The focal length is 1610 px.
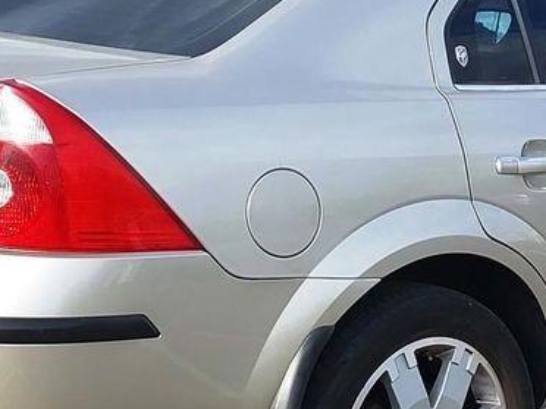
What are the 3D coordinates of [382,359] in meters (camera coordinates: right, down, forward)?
(0.23, 0.33, 3.41)

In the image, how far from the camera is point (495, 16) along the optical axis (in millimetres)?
3792

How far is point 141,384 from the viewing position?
3.15 m

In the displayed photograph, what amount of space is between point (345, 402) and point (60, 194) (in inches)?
29.5

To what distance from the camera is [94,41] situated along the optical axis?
371 centimetres

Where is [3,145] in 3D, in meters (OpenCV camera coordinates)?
(-0.51, -0.11, 3.14)

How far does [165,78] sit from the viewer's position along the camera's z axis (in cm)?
329

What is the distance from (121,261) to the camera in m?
3.09

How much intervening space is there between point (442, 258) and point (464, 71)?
1.45ft

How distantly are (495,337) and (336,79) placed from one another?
692 mm

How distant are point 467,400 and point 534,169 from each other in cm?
55

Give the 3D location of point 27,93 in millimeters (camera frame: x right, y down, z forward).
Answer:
(-472, -215, 3154)

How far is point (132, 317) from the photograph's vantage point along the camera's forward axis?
3108 millimetres

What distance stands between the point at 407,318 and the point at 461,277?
11.5 inches

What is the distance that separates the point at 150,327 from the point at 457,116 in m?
0.89

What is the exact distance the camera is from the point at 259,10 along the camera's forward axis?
3545 mm

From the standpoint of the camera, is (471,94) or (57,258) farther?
(471,94)

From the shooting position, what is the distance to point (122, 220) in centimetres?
311

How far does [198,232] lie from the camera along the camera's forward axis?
3.16m
